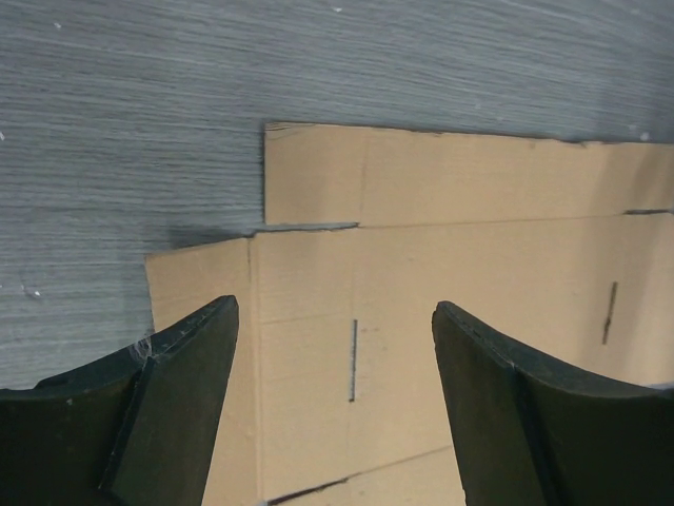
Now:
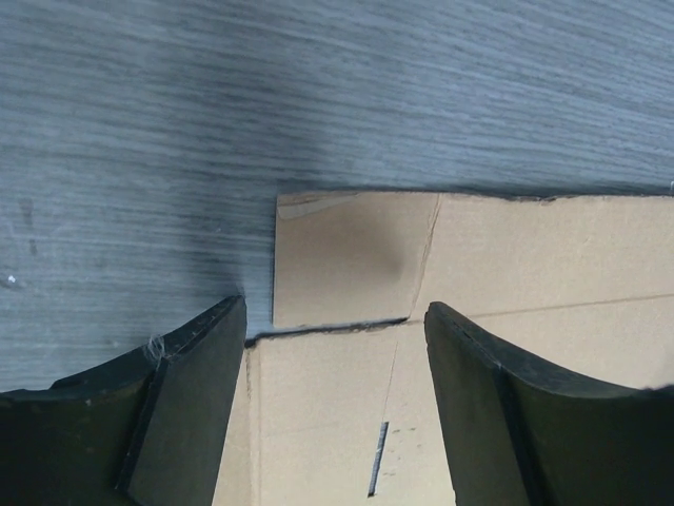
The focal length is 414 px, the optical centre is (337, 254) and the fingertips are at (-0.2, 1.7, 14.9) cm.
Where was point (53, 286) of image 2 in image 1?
[64, 296]
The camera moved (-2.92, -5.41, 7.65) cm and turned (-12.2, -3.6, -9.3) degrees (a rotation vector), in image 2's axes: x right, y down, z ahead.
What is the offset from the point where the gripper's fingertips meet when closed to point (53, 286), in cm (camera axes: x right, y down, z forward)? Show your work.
Same point in image 1: (64, 296)
Lens distortion: small
Without the rotation = (64, 296) rotated by (12.2, 3.6, 9.3) degrees = (101, 166)
Shift in y = 166 − 286 = -120 px
Pixels from centre = 166 − 254 = -88 px
Depth = (focal length × move down − pixels from centre × move ahead) ÷ shift = (414 × (-5.41) − (-88) × 7.65) ÷ (-120) = (-2239.74 − (-673.2)) ÷ (-120) = -1566.54 ÷ (-120) = 13.1 cm
Right of the camera = (x − centre x) × depth ÷ focal length = (53 − 337) × 13.1 ÷ 414 = -9.0 cm
Down from the camera = (y − centre y) × depth ÷ focal length = (286 − 254) × 13.1 ÷ 414 = 1.0 cm
Offset = (right, down, depth) − fingertips = (-9.0, 1.0, 13.1) − (-0.2, 1.7, 14.9) = (-8.8, -0.7, -1.8) cm
Would closing now pinch that exact spot? no
